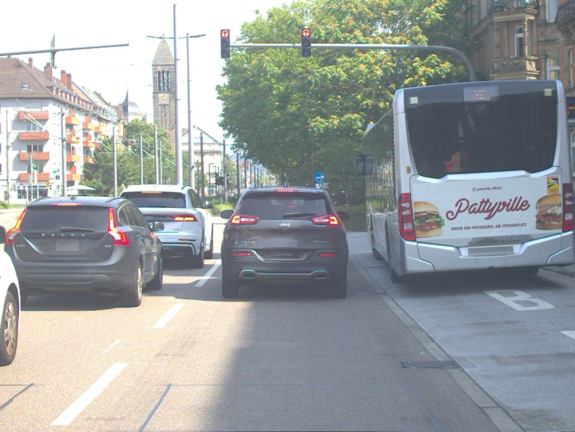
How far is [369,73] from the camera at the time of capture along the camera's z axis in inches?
2933

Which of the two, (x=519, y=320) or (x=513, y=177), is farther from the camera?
(x=513, y=177)

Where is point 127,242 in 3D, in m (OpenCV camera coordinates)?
(-2.07, 0.33, 15.91)

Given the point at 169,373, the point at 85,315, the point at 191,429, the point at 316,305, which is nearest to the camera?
the point at 191,429

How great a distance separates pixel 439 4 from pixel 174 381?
70.2 meters

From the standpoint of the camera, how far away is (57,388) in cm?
984

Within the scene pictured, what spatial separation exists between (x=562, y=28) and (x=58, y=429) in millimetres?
53255

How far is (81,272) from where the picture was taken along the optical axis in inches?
622

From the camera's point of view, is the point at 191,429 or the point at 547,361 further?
the point at 547,361

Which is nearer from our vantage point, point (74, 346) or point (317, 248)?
point (74, 346)

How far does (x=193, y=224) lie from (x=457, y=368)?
43.9ft

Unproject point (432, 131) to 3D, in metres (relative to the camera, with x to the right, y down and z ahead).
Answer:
(2.06, -1.19, 17.48)

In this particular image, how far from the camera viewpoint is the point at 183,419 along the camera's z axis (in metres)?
8.44

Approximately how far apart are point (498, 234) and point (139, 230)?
505 centimetres

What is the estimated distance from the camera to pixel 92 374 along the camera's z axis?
10.5 metres

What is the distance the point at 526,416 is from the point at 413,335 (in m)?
5.04

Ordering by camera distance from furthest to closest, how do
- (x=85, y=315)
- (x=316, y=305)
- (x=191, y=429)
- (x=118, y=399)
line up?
(x=316, y=305) > (x=85, y=315) > (x=118, y=399) > (x=191, y=429)

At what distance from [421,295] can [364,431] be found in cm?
1042

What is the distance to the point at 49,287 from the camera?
57.7ft

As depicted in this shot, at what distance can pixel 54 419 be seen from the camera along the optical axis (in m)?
8.50

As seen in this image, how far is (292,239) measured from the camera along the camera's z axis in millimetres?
17272

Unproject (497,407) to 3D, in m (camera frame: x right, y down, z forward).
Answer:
(1.52, 1.38, 8.94)

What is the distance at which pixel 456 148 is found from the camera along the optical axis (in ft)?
57.0
